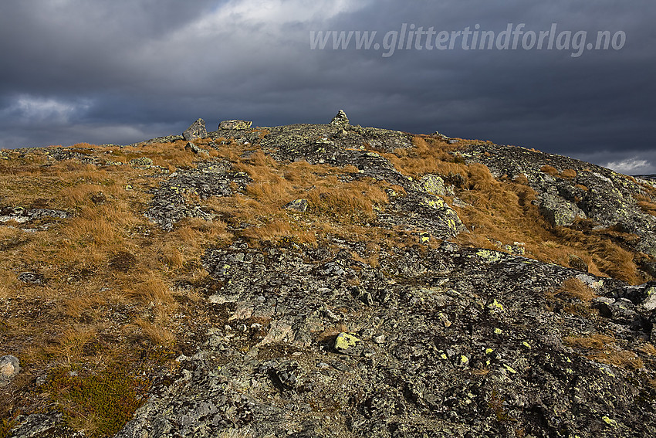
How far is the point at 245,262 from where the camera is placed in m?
12.4

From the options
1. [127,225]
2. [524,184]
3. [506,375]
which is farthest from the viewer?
[524,184]

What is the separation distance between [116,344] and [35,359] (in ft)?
4.90

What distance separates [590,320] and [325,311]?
8774 mm

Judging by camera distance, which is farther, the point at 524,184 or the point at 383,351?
the point at 524,184

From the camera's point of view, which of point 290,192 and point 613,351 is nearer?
point 613,351

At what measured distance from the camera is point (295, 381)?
24.3 ft

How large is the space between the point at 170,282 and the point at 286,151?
25.7 m

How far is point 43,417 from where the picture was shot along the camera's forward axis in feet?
19.0

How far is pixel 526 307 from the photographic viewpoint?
424 inches

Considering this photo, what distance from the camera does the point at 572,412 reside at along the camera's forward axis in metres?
6.91

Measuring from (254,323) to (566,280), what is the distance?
39.7 feet

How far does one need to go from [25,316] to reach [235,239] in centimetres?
712

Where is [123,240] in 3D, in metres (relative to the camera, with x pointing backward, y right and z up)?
(-12.66, -8.55, -0.90)

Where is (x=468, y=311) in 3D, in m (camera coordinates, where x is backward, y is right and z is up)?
(-10.48, 4.87, -3.20)

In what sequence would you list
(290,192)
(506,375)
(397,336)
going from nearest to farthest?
1. (506,375)
2. (397,336)
3. (290,192)

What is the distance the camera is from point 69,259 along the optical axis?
10.8 metres

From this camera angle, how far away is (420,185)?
83.5ft

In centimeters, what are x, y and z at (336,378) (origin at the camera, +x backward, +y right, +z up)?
(-766, 20, -401)

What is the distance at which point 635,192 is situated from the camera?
30.0 meters

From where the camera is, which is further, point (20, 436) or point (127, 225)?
point (127, 225)

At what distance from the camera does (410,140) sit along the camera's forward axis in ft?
135

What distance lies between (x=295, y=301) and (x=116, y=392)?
5319 millimetres
